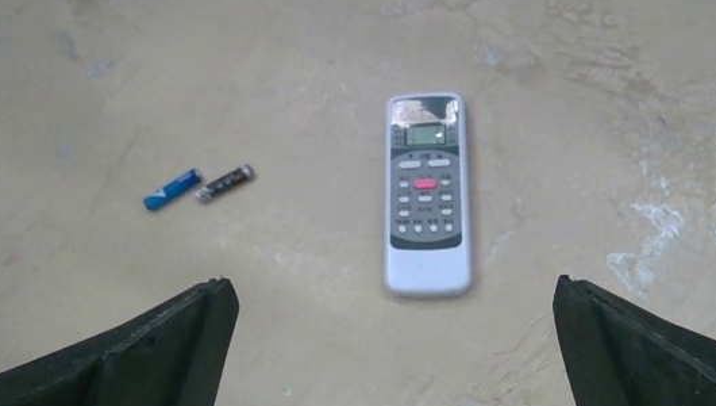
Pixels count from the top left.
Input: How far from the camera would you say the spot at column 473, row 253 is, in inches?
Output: About 14.7in.
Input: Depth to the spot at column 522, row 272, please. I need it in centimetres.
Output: Around 36.3cm.
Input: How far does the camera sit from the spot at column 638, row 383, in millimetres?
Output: 94mm or so.
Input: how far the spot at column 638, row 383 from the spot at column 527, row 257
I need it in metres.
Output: About 0.277m apart.
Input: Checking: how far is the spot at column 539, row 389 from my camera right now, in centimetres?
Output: Close to 34.4cm.
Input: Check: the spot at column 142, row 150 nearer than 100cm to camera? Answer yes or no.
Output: yes
